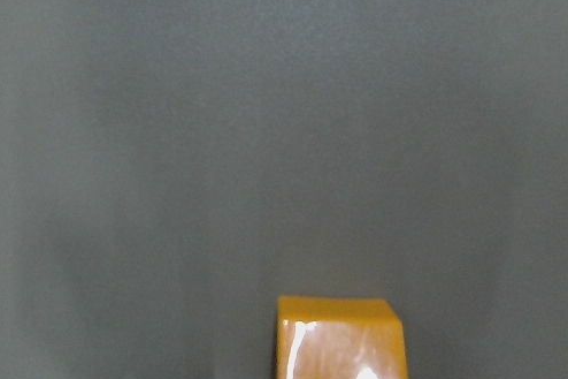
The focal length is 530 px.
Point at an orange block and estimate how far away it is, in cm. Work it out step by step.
Position in the image: (339, 347)
Edge pixels: (277, 349), (404, 349)
Apparent size = 404 - 277 = 127 px
True size: about 3.2 cm
Depth = focal length * true size / apparent size = 530 * 3.2 / 127 = 13.4 cm
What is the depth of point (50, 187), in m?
0.158
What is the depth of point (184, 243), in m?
0.157
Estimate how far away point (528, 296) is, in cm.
15.5
